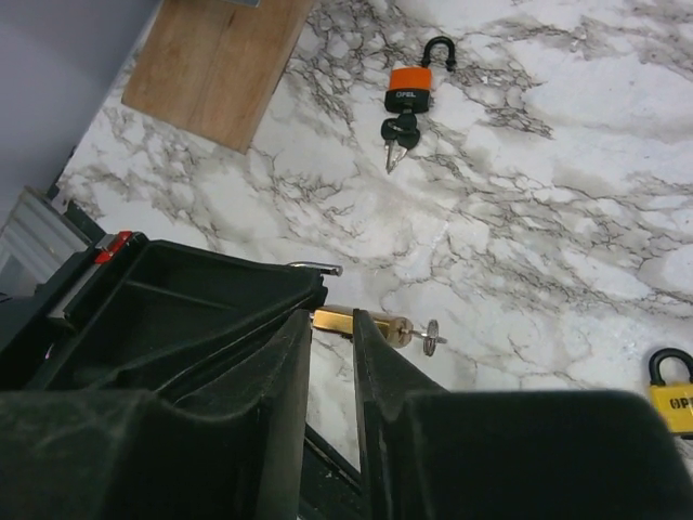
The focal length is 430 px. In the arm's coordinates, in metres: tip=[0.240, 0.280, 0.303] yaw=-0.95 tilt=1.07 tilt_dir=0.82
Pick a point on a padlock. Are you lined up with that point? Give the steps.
Padlock: pixel (675, 394)
Where the gripper would land if it went straight down: (345, 319)
Offset right in the image: about 0.180 m
Offset up in the image: about -0.056 m
Image right, in the arm's axes = (cos(yaw), sin(yaw)) = (cos(-0.95), sin(-0.95)) = (0.582, -0.813)
Image up, in the arm's axes = (-sin(yaw), cos(yaw)) = (0.813, 0.582)
Move = offset right * image right + offset up * image up = 0.180 * (0.582, -0.813) + (-0.056) * (0.813, 0.582) = (0.059, -0.179) m
New position = tip + move = (0.240, 0.280) + (0.059, -0.179) = (0.299, 0.101) m
Length of the move = sqrt(0.059^2 + (-0.179)^2) = 0.188 m
Lined up (within 0.02 m)? 0.188 >= 0.02, so no
